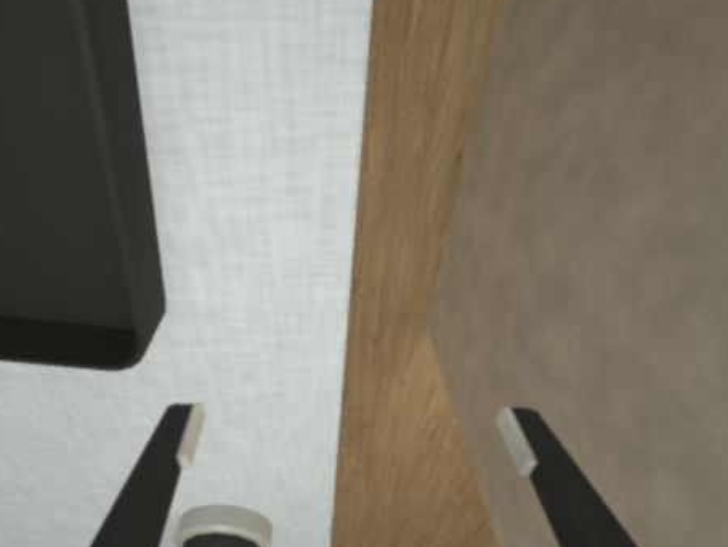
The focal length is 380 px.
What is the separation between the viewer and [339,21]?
135mm

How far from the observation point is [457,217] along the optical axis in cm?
102.6

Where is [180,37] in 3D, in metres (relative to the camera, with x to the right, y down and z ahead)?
(-0.065, -0.083, 0.131)

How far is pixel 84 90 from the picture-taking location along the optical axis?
0.13m

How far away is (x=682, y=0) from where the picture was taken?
0.44m

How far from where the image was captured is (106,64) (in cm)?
11.3

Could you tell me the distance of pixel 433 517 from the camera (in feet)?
6.89

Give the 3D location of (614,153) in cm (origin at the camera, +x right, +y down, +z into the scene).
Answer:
(29.6, -14.3, 51.6)

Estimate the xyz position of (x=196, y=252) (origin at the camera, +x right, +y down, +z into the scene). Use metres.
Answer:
(-0.082, -0.010, 0.179)

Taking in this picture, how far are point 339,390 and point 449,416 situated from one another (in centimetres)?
146.9

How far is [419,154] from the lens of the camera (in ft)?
3.17

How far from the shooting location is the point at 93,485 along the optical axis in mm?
293

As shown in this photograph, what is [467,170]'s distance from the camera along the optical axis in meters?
0.97

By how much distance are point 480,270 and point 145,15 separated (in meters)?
0.83
